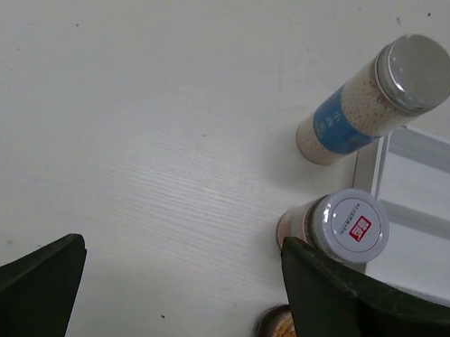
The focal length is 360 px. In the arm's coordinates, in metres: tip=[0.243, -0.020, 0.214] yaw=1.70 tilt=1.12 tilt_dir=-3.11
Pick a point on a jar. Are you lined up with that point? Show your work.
Jar: pixel (410, 78)
Going straight down, the gripper lands at: (149, 267)
Gap right in the image ≈ 0.170 m
Gap up in the image ≈ 0.127 m
Image right, in the arm's axes = (cos(yaw), sin(yaw)) = (cos(1.70), sin(1.70)) = (-0.129, 0.992)
Image up, in the arm's axes = (-sin(yaw), cos(yaw)) = (-0.992, -0.129)
Move = gap right * image right + gap up * image up = 0.170 * (-0.129, 0.992) + 0.127 * (-0.992, -0.129) = (-0.148, 0.152) m
Goal = tip + move = (0.243, -0.020) + (-0.148, 0.152) = (0.095, 0.132) m
Distance to move = sqrt((-0.148)^2 + 0.152^2) = 0.212 m
Lined up (within 0.02 m)? 0.212 >= 0.02, so no
